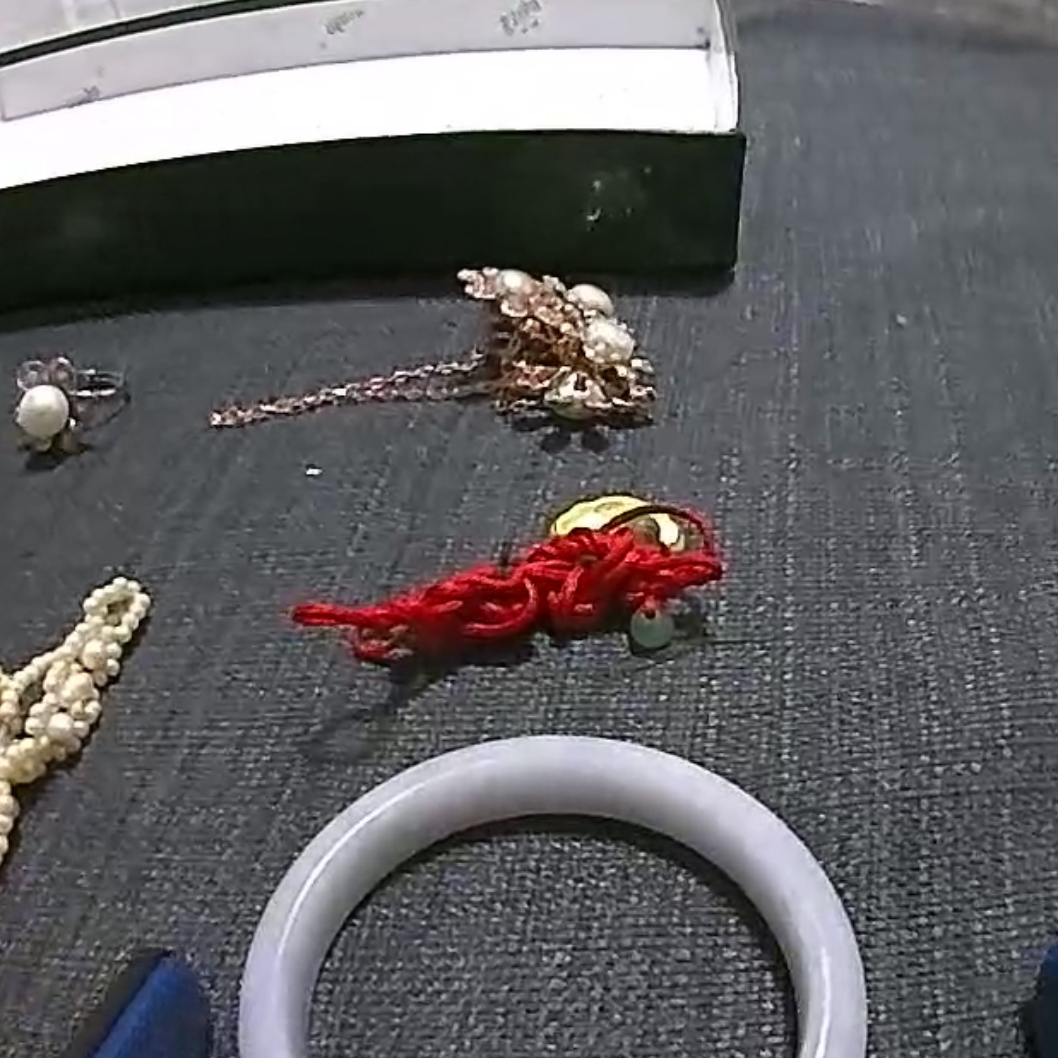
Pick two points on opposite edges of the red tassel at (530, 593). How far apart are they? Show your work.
Real size ≈ 5.4 cm
Edges: (351, 638), (715, 547)
Apparent size = √((715 − 351)² + (638 − 547)²) = 375 px
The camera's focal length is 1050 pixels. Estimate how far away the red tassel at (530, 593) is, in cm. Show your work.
Distance from the camera = focal length × real size / apparent size = 1050 × 5.4 / 375 = 15.1 cm
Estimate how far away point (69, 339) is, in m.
0.22
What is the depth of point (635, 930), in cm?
12.1
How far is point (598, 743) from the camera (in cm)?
13.0
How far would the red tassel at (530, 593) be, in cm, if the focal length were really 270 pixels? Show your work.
Distance from the camera = focal length × real size / apparent size = 270 × 5.4 / 375 = 3.9 cm
